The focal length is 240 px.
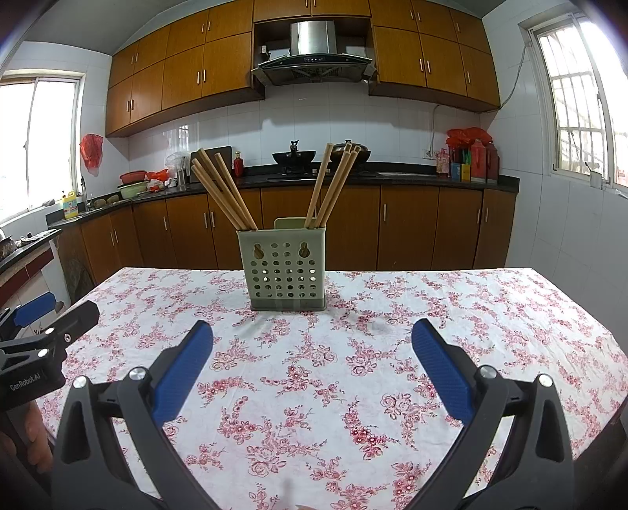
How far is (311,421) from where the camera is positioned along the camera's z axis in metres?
0.208

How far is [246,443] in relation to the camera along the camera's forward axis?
17.8cm

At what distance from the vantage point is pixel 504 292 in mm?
405

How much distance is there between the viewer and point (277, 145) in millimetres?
1907

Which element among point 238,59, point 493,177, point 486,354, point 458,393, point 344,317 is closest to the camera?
point 458,393

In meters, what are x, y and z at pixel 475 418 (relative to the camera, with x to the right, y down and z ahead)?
(0.047, 0.047, 0.046)

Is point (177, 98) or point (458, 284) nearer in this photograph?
point (458, 284)

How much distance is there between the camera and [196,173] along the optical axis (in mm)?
280

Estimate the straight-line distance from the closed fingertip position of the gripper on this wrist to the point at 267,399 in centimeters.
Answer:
17.3

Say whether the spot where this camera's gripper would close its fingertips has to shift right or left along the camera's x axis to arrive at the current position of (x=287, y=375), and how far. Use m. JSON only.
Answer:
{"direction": "left", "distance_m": 0.032}

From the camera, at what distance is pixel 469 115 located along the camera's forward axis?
5.437 ft

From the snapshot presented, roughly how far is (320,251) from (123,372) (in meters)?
0.357

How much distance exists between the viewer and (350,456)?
165mm

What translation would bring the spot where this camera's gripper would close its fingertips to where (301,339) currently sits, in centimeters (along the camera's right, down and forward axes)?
(-1.8, 8.5, 20.6)

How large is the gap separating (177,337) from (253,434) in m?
0.214

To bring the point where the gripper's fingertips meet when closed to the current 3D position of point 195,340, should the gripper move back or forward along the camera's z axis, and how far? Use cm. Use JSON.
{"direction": "back", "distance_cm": 3.6}

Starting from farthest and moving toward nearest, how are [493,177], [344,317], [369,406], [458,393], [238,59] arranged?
1. [493,177]
2. [238,59]
3. [344,317]
4. [369,406]
5. [458,393]

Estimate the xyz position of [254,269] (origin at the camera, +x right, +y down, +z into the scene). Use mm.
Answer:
(-94, 21, 378)

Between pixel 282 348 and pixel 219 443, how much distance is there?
0.535ft

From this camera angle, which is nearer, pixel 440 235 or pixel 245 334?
pixel 245 334

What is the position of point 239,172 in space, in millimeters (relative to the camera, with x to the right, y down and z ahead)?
(-635, -727, 1934)

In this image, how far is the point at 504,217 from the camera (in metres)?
1.433

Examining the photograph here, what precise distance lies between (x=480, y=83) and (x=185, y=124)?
270.0 cm

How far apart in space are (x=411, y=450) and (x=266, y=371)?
19.6 cm

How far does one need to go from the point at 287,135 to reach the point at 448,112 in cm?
151.0

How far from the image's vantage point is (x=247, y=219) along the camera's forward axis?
0.336 meters

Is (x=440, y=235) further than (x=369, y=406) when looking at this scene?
Yes
